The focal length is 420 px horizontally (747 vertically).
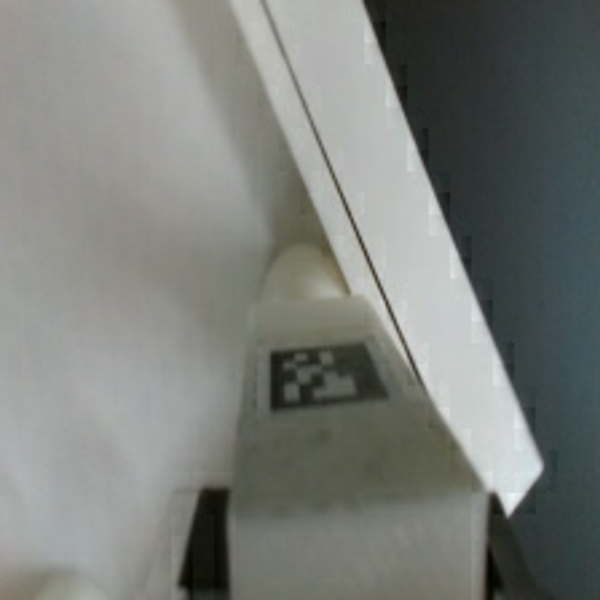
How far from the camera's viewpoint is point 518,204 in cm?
14.8

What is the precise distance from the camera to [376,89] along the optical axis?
0.113 m

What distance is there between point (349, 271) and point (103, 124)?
0.084 m

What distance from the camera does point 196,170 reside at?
0.140 m

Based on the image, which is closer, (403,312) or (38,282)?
(403,312)

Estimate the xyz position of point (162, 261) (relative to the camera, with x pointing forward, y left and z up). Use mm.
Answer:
(144, 49, 7)

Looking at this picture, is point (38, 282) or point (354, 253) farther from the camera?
point (38, 282)

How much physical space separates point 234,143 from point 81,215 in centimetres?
5.3

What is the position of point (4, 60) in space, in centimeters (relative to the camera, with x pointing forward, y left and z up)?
(13.2, 9.4, 4.2)

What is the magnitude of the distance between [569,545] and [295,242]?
130mm

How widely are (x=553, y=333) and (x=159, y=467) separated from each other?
0.483ft

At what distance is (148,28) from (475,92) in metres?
0.106

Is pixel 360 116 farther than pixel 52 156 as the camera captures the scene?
No

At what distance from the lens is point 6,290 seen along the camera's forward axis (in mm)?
144

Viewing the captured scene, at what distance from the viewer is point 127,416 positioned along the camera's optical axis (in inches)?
6.01

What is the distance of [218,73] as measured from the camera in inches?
5.34

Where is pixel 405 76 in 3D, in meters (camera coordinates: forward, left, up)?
(0.140, -0.033, 0.041)

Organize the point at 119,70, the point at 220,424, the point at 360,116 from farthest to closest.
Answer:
the point at 220,424, the point at 119,70, the point at 360,116

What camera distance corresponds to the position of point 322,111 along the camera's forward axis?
0.114 meters

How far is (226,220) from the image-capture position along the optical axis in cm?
14.3

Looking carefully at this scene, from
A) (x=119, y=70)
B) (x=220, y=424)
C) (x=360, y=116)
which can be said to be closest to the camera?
(x=360, y=116)

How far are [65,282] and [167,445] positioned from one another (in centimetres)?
4.7

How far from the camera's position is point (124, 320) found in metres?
0.147
